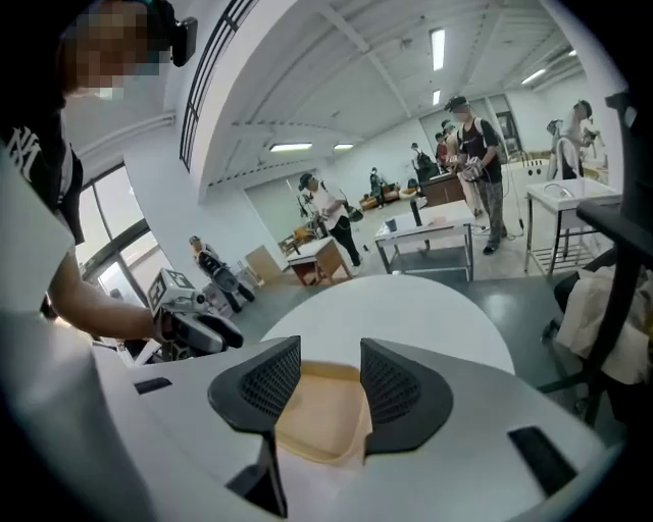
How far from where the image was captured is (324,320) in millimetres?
344

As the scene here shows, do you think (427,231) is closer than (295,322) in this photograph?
No

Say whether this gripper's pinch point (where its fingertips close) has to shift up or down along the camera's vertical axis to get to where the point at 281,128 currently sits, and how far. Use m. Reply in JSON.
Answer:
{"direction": "up", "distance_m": 2.569}

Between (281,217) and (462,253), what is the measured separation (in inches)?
174.85

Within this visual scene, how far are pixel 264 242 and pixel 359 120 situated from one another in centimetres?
425.4

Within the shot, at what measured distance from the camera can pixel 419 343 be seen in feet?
0.632

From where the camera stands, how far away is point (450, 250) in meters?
1.064

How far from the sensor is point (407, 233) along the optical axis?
97.5 cm

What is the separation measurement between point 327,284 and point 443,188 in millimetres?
2625

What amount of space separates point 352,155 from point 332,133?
7.202ft

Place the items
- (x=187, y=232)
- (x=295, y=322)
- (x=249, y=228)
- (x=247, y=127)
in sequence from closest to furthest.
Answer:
(x=295, y=322), (x=247, y=127), (x=187, y=232), (x=249, y=228)

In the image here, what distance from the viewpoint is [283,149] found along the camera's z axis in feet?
8.565

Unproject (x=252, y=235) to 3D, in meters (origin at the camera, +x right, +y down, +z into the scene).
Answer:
(-1.937, -0.736, 3.686)

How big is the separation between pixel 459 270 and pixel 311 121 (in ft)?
12.111

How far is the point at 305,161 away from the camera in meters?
5.079

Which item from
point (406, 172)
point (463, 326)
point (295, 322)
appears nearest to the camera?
point (463, 326)

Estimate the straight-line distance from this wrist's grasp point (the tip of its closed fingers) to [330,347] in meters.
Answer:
0.197

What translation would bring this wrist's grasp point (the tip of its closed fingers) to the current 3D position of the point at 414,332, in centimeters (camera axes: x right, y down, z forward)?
(14.1, 5.5, 10.4)

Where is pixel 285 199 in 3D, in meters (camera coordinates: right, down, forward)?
(-1.360, -2.037, 4.573)

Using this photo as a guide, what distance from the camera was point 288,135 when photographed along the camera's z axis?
2.602 metres

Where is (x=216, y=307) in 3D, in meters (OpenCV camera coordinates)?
(-2.094, 0.821, 2.482)

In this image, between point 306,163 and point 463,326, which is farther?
point 306,163

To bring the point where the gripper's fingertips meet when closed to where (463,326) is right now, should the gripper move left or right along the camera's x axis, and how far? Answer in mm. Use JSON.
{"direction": "right", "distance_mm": 200}

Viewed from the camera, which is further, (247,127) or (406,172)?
(406,172)

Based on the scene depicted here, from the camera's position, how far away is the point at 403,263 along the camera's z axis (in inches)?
49.47

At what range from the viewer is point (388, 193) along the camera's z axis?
5380mm

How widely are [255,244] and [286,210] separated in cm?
153.7
